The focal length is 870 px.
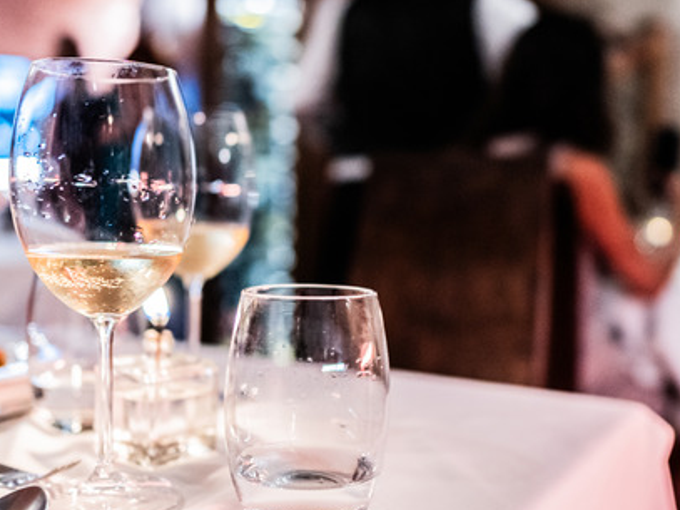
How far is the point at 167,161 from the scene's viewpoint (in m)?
0.58

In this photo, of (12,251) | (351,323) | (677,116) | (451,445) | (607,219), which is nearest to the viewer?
(351,323)

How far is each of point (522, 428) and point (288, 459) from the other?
299mm

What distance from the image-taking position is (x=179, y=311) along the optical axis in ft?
12.5

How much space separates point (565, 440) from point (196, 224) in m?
0.41

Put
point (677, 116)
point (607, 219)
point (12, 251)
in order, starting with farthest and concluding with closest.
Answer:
point (677, 116), point (12, 251), point (607, 219)

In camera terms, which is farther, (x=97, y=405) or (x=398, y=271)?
(x=398, y=271)

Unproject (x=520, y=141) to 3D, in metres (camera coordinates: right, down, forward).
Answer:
(0.47, -0.29, 2.23)

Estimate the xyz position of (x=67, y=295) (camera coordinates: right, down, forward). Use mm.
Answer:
(-180, 27, 581)

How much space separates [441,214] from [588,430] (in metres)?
1.29

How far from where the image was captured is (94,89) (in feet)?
1.85

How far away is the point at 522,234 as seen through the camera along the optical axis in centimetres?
189

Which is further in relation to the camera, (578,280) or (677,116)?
(677,116)

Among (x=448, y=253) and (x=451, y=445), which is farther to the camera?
(x=448, y=253)

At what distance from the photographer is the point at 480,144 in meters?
2.40

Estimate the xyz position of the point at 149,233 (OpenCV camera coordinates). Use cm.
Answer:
(-13, -1, 58)

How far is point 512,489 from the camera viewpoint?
0.59 meters

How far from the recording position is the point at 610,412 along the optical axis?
0.79 metres

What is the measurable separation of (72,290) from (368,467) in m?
0.23

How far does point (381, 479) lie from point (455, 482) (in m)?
0.05

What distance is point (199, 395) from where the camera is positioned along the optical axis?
71 cm

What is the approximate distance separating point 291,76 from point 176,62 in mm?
761

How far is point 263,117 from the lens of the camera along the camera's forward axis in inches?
231
